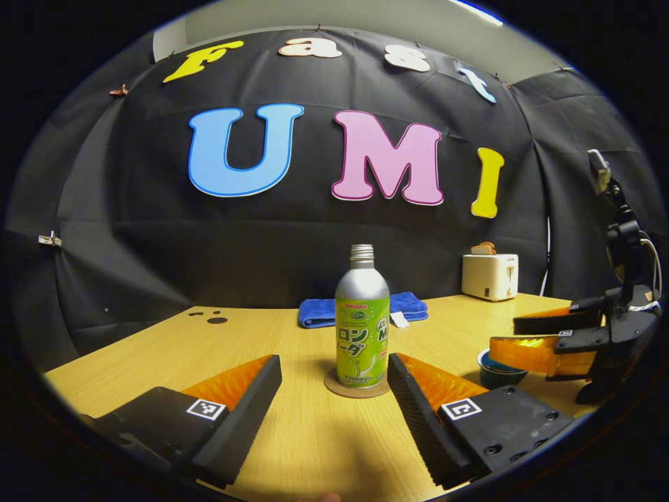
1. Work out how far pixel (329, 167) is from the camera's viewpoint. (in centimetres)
57.7
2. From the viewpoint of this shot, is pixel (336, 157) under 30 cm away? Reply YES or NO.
NO
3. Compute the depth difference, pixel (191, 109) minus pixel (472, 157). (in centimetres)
-16.9
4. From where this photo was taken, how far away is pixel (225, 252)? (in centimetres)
54.3
